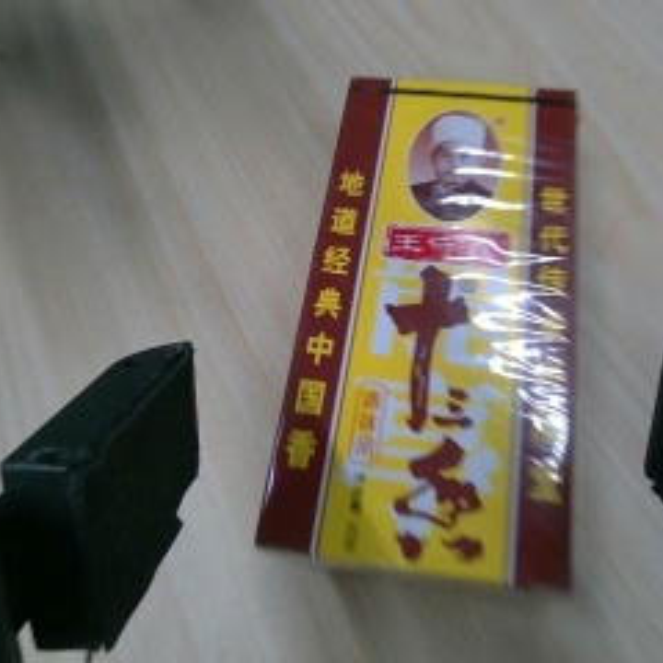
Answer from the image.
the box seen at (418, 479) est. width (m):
0.057
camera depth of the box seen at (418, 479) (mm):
115
